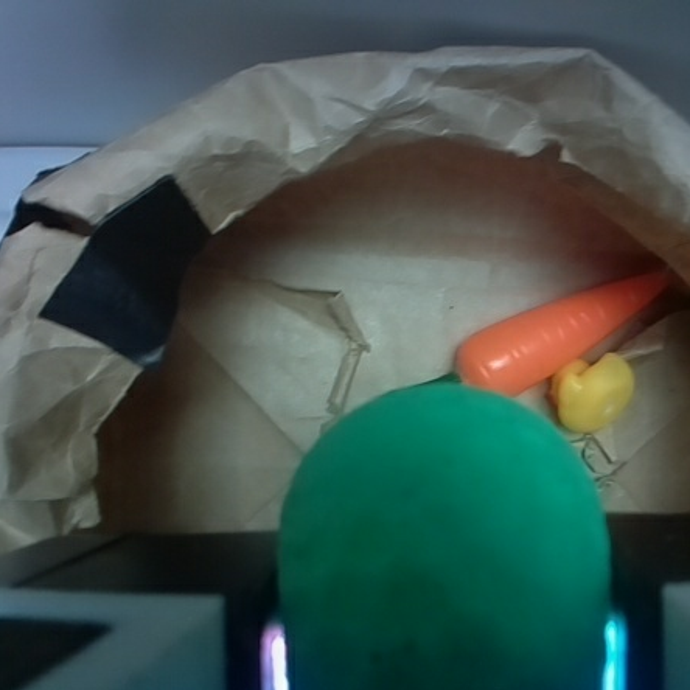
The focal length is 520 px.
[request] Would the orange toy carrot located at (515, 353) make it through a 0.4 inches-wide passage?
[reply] No.
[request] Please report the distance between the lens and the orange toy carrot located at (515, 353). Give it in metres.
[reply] 0.194
